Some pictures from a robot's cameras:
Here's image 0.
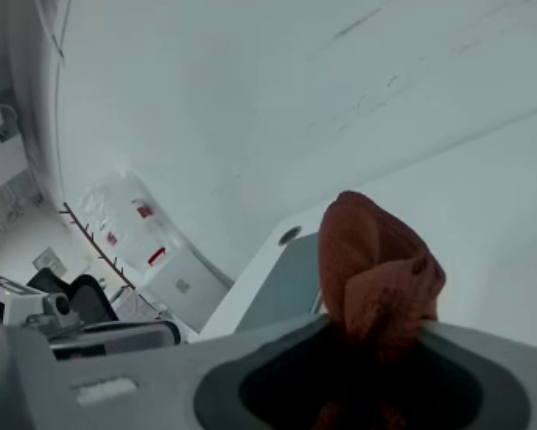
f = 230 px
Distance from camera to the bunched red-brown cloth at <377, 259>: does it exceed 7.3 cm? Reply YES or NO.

YES.

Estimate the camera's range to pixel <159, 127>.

90.7 cm.

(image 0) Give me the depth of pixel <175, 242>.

134.0 cm.

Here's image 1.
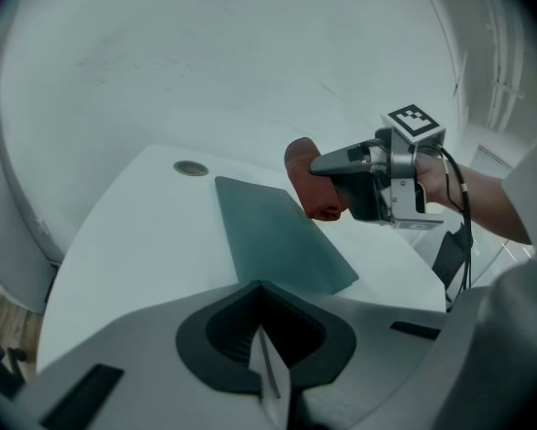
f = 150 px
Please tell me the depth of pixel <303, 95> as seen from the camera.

36.3 cm.

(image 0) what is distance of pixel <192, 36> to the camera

60.4 cm.

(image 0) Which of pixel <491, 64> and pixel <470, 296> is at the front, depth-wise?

Pixel <470, 296>.

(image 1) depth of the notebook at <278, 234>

19.3 cm.

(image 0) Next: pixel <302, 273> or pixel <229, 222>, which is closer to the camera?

Pixel <302, 273>.

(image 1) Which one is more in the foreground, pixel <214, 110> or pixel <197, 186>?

Pixel <197, 186>.

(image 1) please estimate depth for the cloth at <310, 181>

21.1 cm.

